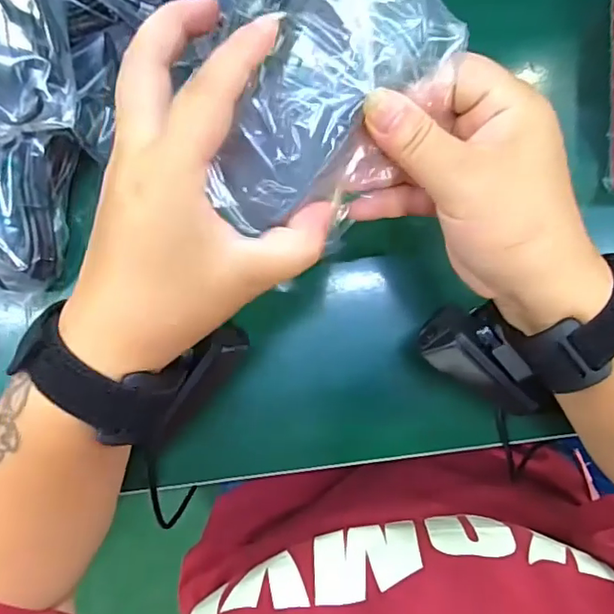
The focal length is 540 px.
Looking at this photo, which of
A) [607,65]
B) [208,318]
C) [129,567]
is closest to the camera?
[208,318]

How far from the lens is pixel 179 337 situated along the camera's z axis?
21.9cm

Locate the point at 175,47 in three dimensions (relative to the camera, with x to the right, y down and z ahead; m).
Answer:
(-0.049, -0.099, 0.214)

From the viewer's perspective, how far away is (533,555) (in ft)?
0.790

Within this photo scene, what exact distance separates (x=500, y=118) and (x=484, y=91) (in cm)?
1.3

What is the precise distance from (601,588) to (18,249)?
0.326 m

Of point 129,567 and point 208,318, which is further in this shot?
point 129,567

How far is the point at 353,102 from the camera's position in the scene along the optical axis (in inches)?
7.94

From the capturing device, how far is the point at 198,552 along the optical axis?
454mm

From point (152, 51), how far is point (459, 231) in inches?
5.30

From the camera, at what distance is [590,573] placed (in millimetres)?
234

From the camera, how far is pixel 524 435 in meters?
0.300

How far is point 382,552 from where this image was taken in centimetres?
26.9

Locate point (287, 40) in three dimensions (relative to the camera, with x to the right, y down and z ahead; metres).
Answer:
(-0.006, -0.100, 0.206)

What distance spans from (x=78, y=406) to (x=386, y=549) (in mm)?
161

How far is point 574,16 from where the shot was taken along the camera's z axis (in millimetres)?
332

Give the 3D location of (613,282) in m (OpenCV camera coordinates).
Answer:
(0.128, -0.010, 0.214)

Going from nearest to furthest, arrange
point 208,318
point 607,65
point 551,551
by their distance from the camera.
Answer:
point 208,318, point 551,551, point 607,65

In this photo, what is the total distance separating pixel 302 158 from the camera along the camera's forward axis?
21.4cm

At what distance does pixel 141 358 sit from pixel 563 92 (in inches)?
11.90

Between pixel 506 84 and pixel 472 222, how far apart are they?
0.177 ft

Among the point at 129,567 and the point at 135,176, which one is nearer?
the point at 135,176
